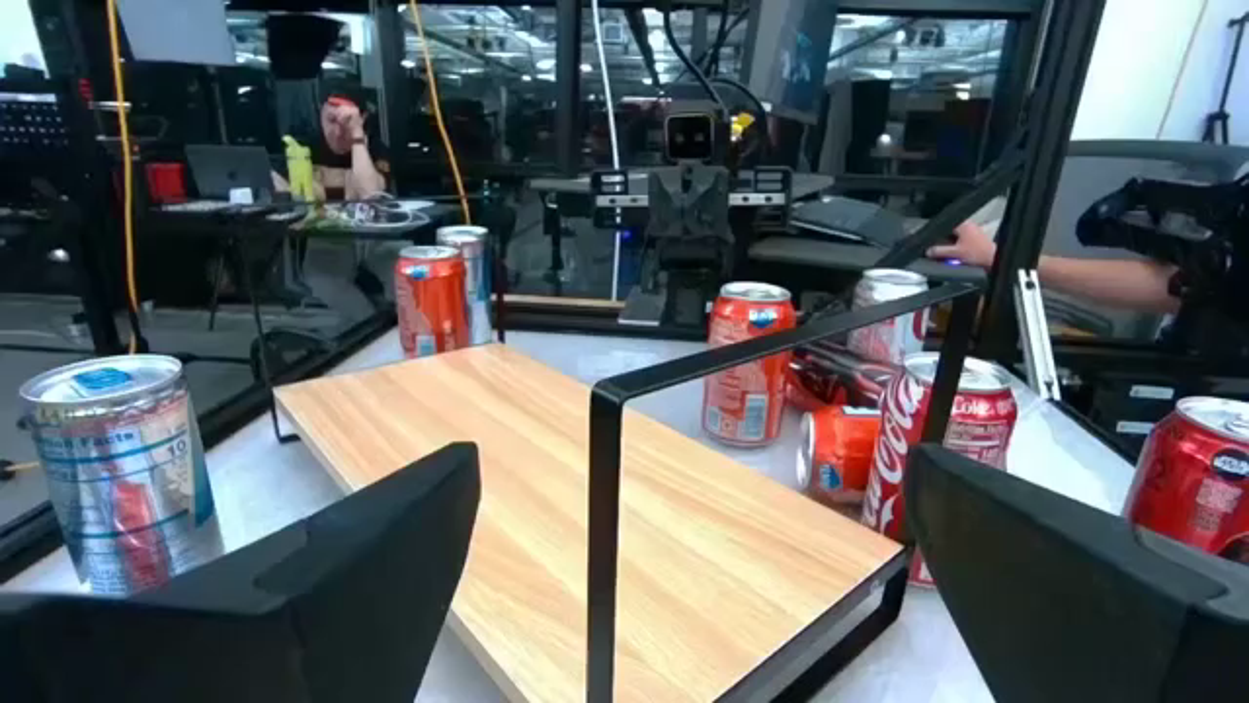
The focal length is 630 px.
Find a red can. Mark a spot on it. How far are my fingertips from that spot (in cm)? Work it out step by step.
Where the fingertips would meet: at (688, 468), depth ≈ 11.0 cm
Red can: at (432, 303), depth ≈ 58.1 cm
Ahead = object depth - fingertip depth = 58.1 - 11.0 = 47.1 cm
Right of the fingertips ≈ -19.2 cm
Down from the fingertips ≈ -6.9 cm
Total distance = √(ahead² + right² + down²) = √(47.1² + (-19.2)² + (-6.9)²) = 51.3 cm
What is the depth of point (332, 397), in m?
0.47
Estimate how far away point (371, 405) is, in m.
0.46
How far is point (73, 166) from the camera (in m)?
2.02
